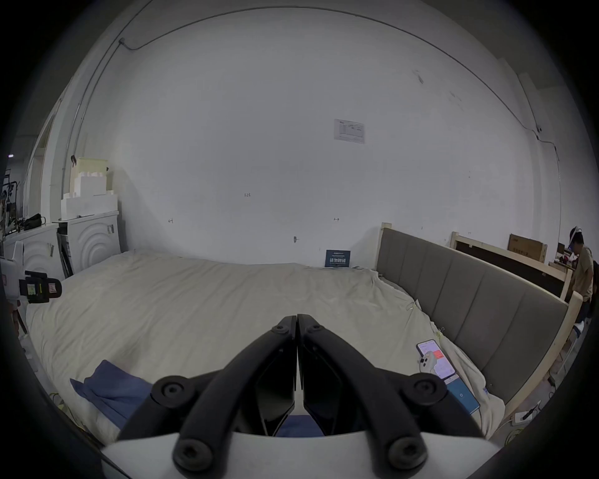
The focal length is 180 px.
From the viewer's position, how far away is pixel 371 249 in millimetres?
1242

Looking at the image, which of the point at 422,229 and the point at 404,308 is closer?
the point at 404,308

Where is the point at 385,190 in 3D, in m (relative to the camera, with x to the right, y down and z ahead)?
(0.616, -0.356, 1.156)

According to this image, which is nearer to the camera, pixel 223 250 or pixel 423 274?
pixel 423 274

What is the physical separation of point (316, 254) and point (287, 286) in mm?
419

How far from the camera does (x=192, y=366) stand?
0.338 metres

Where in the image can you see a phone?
(443, 367)

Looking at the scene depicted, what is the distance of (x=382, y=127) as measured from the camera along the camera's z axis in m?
1.054

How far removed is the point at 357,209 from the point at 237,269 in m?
0.888

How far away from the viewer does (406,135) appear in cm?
106.4

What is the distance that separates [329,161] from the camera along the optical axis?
1109mm

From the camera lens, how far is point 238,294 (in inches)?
29.54

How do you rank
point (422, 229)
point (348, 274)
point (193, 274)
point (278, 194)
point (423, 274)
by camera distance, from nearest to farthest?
point (423, 274)
point (193, 274)
point (348, 274)
point (278, 194)
point (422, 229)

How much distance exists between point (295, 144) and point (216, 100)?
0.744m

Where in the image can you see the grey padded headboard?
(470,292)

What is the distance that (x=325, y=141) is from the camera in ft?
3.541

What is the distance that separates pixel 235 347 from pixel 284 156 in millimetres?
1096

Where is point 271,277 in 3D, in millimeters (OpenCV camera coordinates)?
(-160, 211, 966)

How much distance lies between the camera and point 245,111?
1.007 meters
